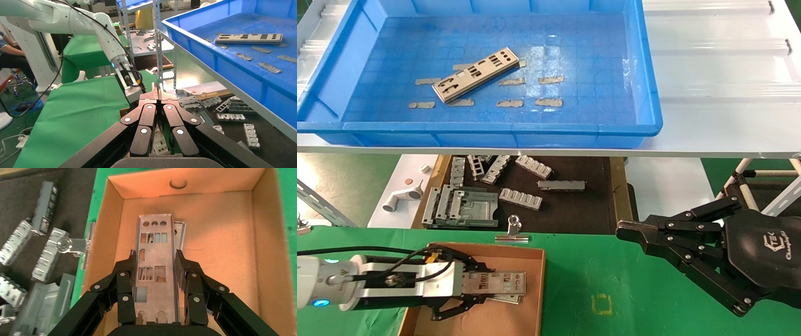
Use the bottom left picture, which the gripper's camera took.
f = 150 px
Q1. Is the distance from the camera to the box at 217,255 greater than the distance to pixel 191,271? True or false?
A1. True

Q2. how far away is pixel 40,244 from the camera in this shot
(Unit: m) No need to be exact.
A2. About 0.33 m from the camera.

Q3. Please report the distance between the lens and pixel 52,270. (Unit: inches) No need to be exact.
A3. About 12 in.

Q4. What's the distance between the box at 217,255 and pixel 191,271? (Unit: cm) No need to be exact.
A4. I get 8 cm.

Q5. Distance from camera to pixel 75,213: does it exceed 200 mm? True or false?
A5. True

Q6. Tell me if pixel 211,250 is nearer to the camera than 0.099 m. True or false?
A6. False

